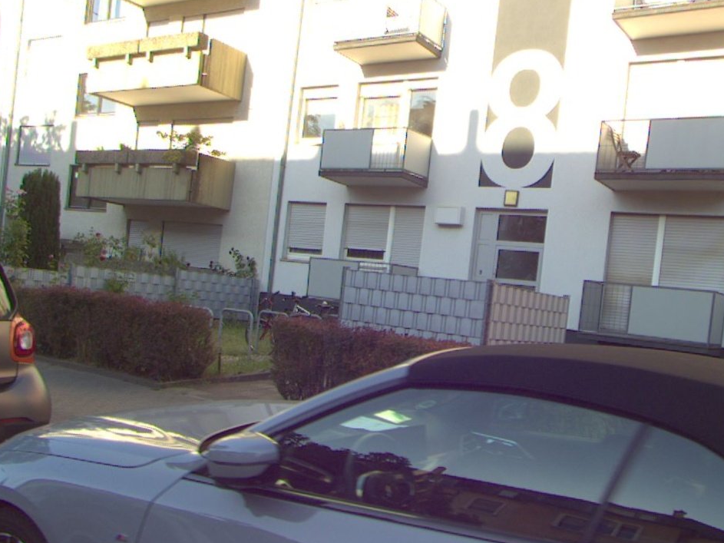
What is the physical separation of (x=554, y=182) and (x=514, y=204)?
3.10 ft

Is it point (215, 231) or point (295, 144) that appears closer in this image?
point (295, 144)

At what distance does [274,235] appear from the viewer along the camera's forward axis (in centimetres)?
1933

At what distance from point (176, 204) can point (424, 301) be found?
13.5 meters

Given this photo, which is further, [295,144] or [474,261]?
[295,144]

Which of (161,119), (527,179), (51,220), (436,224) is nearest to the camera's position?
(527,179)

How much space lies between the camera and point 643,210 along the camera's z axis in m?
13.7

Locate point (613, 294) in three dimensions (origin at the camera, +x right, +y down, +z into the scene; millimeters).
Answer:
(4791, 419, 14045)

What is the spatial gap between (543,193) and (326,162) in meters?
5.03

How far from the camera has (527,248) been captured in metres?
15.2

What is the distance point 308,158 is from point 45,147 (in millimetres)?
11281

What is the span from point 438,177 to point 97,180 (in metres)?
10.0

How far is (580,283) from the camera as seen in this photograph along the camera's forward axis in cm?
1432

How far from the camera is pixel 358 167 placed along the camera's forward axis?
54.7ft

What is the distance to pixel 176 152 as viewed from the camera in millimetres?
19291

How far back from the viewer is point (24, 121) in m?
26.7

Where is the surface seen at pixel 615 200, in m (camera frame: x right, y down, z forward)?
(4.80, -1.29, 14.06)

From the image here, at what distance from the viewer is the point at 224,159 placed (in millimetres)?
20897

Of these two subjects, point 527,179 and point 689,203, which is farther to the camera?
point 527,179

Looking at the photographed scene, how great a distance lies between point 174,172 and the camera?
19452mm

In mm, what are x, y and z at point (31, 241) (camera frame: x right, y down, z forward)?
(-7203, -598, 17537)

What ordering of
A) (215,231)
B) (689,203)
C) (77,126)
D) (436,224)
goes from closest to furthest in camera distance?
1. (689,203)
2. (436,224)
3. (215,231)
4. (77,126)

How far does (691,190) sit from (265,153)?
1078cm
